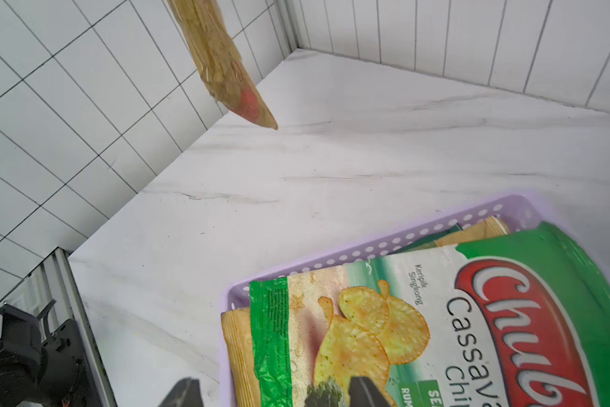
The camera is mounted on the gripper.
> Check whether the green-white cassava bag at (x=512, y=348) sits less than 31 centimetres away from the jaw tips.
Yes.
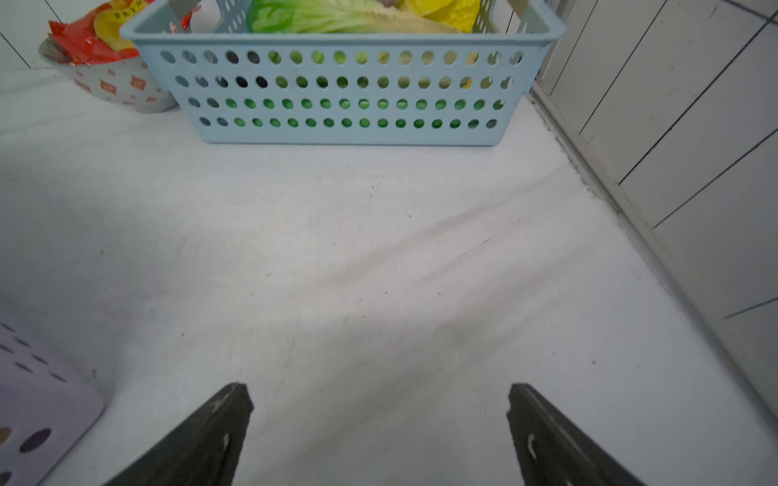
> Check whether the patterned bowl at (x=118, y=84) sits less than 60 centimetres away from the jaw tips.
Yes.
